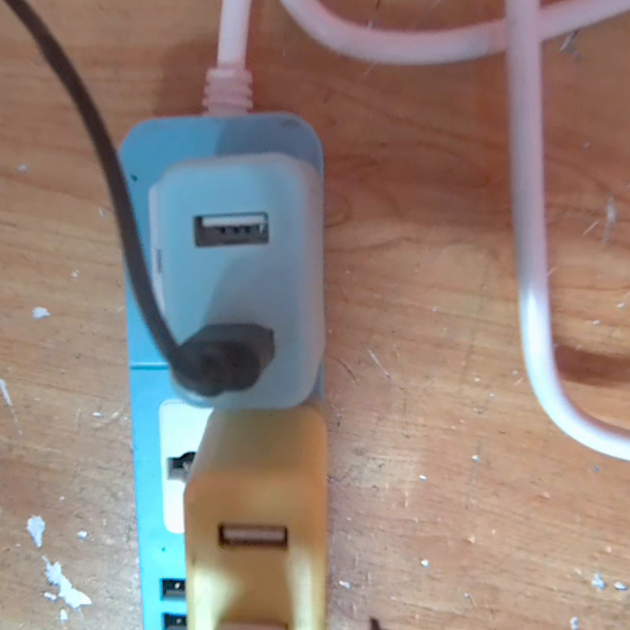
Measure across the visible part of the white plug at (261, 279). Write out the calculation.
Real size ≈ 2.8 cm
Opposite edges: (153, 281), (321, 279)
Apparent size = √((321 - 153)² + (281 - 279)²) = 168 px
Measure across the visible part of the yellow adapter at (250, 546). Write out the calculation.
Real size ≈ 2.4 cm
Opposite edges: (187, 547), (325, 545)
Apparent size = √((325 - 187)² + (547 - 545)²) = 138 px
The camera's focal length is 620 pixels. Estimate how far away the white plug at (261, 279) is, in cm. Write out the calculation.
Depth = focal length × real size / apparent size = 620 × 2.8 / 168 = 10.3 cm
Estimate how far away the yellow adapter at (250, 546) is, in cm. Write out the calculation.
Depth = focal length × real size / apparent size = 620 × 2.4 / 138 = 10.8 cm
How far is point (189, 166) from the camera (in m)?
0.10
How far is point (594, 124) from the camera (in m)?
0.17
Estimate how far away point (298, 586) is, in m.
0.11
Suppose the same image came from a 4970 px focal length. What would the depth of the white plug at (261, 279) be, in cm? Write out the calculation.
Depth = focal length × real size / apparent size = 4970 × 2.8 / 168 = 82.8 cm
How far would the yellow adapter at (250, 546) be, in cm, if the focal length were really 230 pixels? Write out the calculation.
Depth = focal length × real size / apparent size = 230 × 2.4 / 138 = 4.0 cm
